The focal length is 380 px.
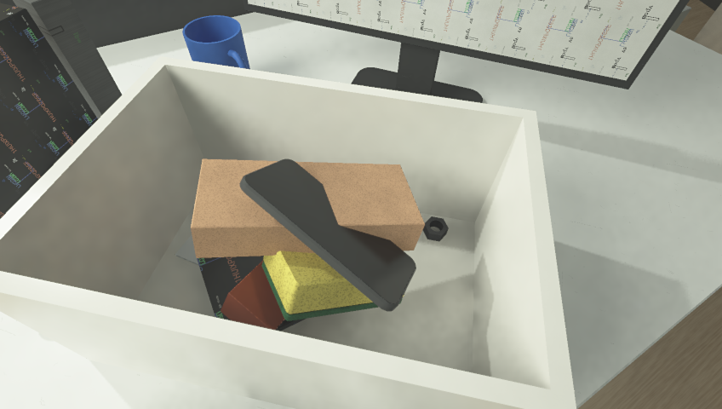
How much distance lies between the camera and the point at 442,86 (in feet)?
2.120

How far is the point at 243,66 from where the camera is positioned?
0.544 meters

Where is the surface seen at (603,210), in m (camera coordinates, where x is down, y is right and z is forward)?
(0.007, 0.322, 0.502)

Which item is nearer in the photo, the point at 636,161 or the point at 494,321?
the point at 494,321

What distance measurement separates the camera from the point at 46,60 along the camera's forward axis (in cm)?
40.4

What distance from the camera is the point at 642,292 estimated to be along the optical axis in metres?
0.430

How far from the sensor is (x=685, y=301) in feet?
1.394

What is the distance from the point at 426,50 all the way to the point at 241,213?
0.386 m

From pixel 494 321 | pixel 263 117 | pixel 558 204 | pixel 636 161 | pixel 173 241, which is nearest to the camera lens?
pixel 494 321

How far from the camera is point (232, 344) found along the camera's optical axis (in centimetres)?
21.6

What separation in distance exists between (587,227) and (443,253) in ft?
0.643

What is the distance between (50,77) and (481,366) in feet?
1.756

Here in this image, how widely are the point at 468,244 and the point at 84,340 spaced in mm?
388

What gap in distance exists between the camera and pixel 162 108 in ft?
1.282

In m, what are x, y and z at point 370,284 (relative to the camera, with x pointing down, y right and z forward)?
(0.055, 0.007, 0.263)

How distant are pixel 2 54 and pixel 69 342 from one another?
284 millimetres

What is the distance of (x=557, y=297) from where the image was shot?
0.239 m

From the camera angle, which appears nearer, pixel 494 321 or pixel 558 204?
pixel 494 321

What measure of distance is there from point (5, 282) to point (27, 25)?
29.2cm

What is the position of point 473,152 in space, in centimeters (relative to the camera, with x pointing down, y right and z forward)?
(-5.4, 11.7, 39.2)

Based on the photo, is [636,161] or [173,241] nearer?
[173,241]

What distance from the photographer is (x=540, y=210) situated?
0.281 metres

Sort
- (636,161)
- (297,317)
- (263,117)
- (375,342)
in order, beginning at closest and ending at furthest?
(297,317) → (375,342) → (263,117) → (636,161)
